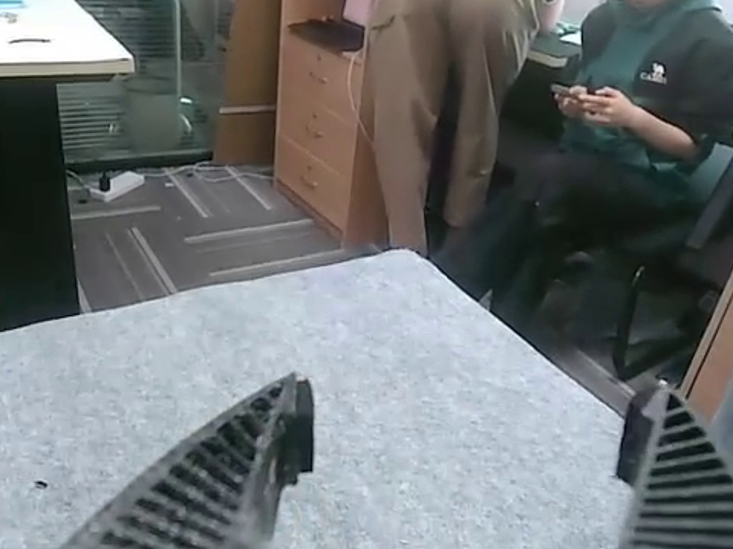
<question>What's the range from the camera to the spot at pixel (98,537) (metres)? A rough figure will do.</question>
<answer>I'd estimate 0.08 m.</answer>
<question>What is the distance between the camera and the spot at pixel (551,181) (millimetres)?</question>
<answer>It's about 1487 mm away.</answer>
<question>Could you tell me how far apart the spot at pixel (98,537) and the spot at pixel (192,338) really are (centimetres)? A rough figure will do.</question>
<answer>~52 cm</answer>
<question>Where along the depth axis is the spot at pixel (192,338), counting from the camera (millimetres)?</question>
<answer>Depth: 592 mm.</answer>
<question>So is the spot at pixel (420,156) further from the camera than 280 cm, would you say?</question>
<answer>No</answer>
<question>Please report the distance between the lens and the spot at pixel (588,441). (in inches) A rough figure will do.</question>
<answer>Around 22 in.</answer>
